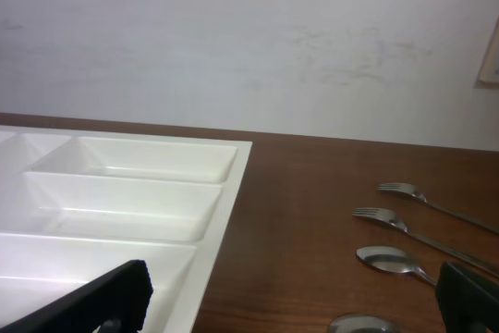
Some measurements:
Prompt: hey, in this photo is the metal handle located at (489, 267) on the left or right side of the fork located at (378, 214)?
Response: Right

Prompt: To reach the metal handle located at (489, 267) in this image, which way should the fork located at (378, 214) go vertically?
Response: Down

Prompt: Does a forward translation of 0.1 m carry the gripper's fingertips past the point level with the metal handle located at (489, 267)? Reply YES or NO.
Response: NO

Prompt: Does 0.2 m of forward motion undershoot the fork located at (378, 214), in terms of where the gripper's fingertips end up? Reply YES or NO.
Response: YES

